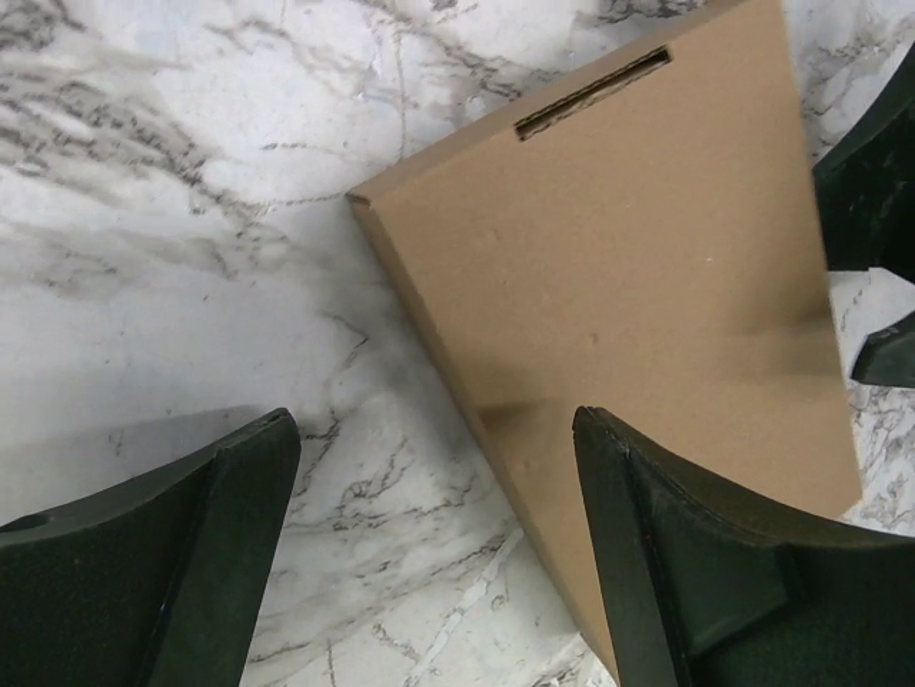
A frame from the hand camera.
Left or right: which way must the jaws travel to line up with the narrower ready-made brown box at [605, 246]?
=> right
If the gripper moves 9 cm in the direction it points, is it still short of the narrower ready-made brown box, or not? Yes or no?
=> no
